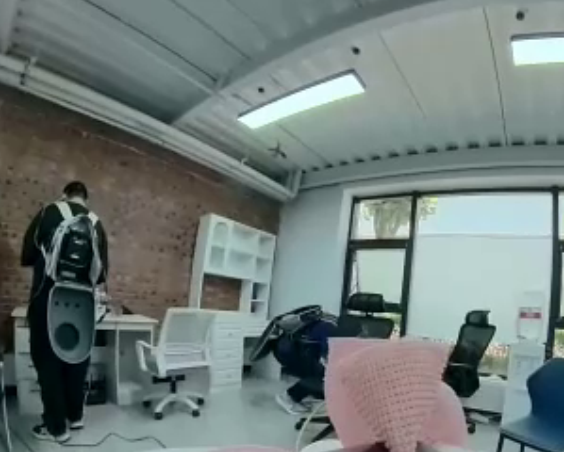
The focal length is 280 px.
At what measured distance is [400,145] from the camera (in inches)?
117.53

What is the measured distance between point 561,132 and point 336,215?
2.663 m

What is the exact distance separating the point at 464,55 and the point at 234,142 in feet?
8.559

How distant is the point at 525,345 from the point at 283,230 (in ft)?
10.819

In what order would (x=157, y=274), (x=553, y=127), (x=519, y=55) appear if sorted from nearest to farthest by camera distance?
(x=519, y=55) → (x=553, y=127) → (x=157, y=274)

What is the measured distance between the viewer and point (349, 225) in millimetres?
3733

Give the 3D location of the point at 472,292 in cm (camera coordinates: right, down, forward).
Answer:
(191.1, 62.5, 241.4)

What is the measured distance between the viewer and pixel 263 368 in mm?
3307

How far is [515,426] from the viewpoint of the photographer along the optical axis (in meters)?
0.851

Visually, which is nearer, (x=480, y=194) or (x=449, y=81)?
(x=449, y=81)

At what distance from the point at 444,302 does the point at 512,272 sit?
0.803 meters

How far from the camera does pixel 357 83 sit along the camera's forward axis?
6.269 feet

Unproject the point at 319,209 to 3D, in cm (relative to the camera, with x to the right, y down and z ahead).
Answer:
(48.1, -21.7, 385.6)

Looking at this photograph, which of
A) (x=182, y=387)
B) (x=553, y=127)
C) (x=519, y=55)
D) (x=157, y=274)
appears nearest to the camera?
(x=519, y=55)

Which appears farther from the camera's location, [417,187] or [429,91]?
[417,187]

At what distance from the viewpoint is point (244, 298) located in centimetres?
357.5

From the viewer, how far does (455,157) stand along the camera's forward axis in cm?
267.4

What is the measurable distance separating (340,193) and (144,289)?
2.475m

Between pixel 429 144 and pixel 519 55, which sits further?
pixel 429 144

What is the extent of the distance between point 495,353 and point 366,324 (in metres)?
1.430

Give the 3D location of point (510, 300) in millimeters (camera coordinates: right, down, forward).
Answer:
(2188, 646, 2114)

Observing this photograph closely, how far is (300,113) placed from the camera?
113.95 inches

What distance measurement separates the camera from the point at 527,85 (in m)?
1.635
